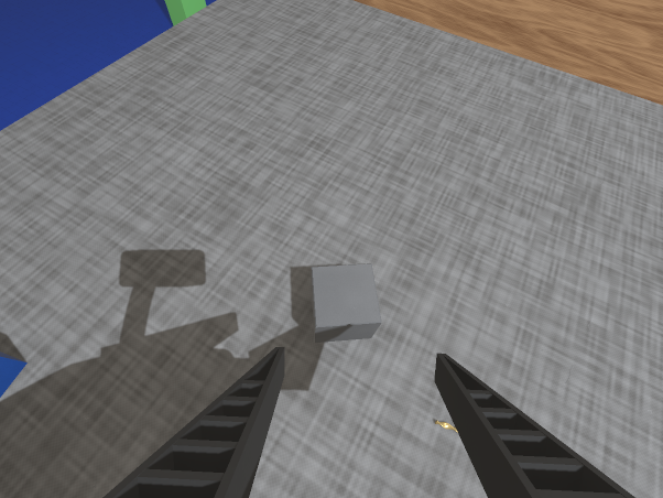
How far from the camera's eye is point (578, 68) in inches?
18.52

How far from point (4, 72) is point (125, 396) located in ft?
8.168

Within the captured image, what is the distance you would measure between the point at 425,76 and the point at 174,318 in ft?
1.342

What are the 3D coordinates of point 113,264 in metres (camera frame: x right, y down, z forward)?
(-0.181, 0.013, 0.262)

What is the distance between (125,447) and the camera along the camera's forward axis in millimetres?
201

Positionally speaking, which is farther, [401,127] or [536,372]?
[401,127]

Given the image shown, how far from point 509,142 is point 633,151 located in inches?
5.74

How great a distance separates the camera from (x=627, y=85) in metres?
0.457

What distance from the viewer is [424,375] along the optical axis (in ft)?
0.766

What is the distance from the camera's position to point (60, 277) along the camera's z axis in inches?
10.02

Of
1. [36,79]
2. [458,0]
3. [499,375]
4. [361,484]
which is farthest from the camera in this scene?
[36,79]

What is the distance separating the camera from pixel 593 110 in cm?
40.0

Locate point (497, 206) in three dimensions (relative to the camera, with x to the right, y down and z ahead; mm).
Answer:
(164, -42, 316)

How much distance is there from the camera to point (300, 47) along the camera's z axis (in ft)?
1.419

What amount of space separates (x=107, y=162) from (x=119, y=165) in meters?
0.013

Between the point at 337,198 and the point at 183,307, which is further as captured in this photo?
the point at 337,198

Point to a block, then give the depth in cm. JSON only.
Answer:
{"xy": [344, 302], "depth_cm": 21.2}

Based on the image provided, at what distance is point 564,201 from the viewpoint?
0.324 m
